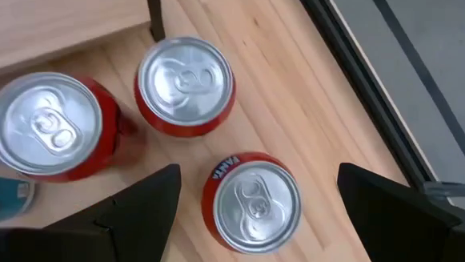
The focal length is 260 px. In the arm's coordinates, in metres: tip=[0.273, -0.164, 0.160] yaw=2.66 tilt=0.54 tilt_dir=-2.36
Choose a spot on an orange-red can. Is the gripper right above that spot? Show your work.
Orange-red can: at (252, 207)
Spot straight below the gripper: (243, 171)
Gap right in the picture ≈ 0.005 m
Gap up in the picture ≈ -0.020 m
Picture right, in the arm's axes = (cos(yaw), sin(yaw)) = (cos(2.66), sin(2.66)) = (-0.886, 0.463)
Picture up, in the arm's axes = (-sin(yaw), cos(yaw)) = (-0.463, -0.886)
Move = gap right · picture right + gap up · picture up = 0.005 · (-0.886, 0.463) + (-0.020) · (-0.463, -0.886) = (0.005, 0.020) m
Goal = tip + move = (0.273, -0.164) + (0.005, 0.020) = (0.278, -0.144) m
Length of the move = √(0.005² + 0.020²) = 0.021 m
Lined up (within 0.02 m)? 0.021 ≥ 0.02, so no
